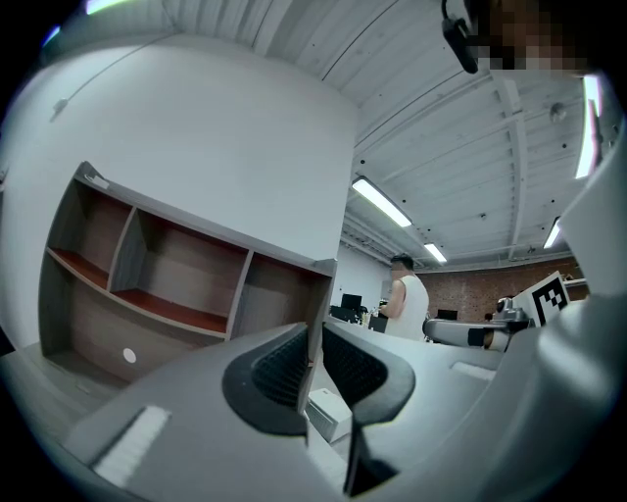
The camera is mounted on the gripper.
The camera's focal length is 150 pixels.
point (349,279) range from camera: 407.8 centimetres
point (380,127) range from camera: 120.9 centimetres
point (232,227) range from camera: 42.6 centimetres
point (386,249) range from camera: 407.6 centimetres
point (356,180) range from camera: 153.8 centimetres
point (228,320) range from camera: 28.4 centimetres
